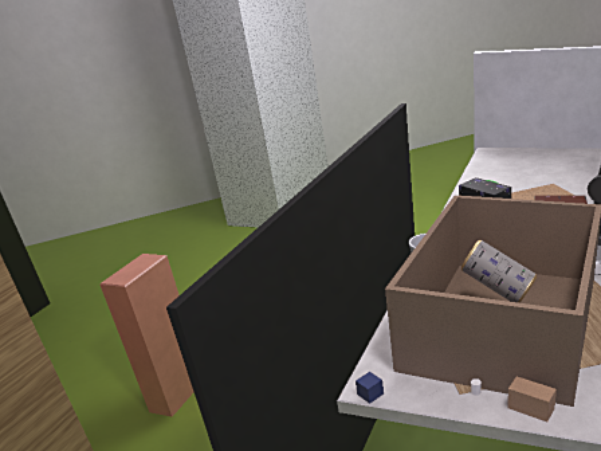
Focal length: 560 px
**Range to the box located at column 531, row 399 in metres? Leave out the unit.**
0.779

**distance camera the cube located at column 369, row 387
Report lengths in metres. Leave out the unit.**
0.876

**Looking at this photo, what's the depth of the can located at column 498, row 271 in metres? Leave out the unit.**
0.941

